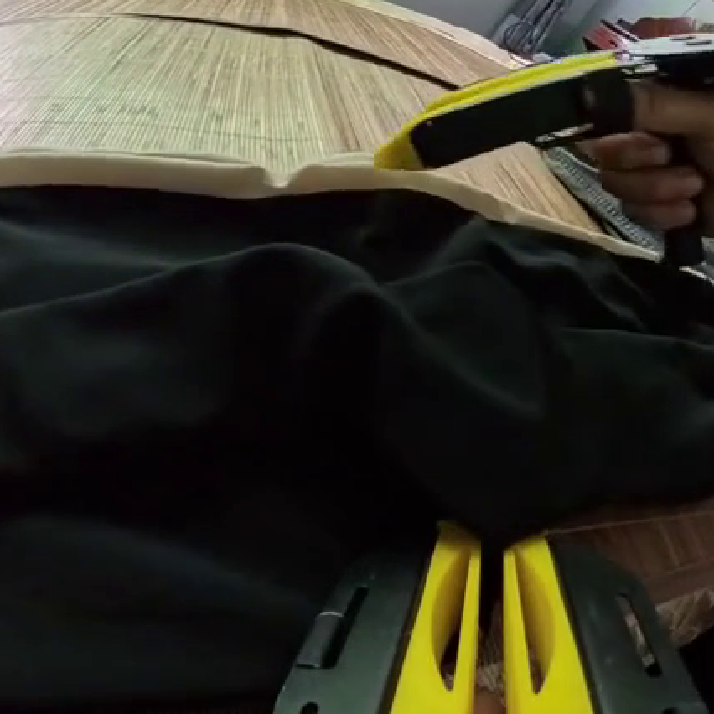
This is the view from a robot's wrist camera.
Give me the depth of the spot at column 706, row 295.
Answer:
I'd estimate 37.3 cm.
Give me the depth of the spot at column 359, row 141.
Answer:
I'd estimate 45.4 cm.
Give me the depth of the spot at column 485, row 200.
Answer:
I'd estimate 34.2 cm.
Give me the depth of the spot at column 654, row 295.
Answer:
I'd estimate 36.3 cm.
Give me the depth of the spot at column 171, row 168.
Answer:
I'd estimate 26.1 cm.
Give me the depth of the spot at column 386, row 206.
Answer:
I'd estimate 30.1 cm.
